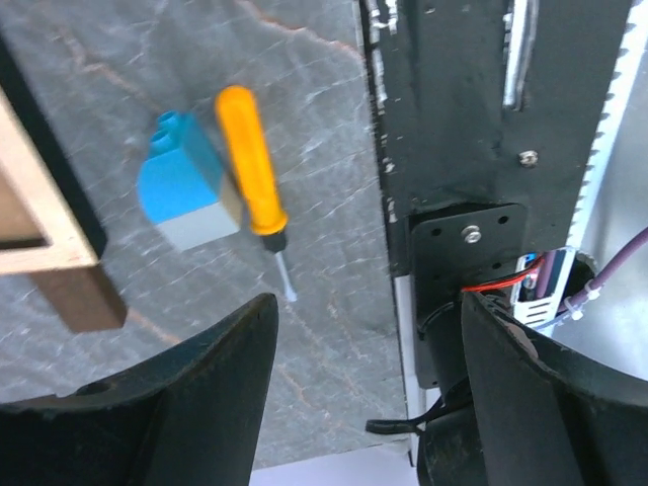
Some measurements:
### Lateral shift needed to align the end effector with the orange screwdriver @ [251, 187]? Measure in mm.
Left: 54 mm.

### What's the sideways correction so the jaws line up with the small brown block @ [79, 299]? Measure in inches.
Left: 6.3 in.

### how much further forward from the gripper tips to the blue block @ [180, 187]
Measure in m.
0.054 m.

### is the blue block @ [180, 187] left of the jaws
Yep.

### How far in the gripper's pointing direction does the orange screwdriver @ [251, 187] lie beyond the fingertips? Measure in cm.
7.0 cm.

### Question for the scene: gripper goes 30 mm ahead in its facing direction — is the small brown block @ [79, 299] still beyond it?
Yep.

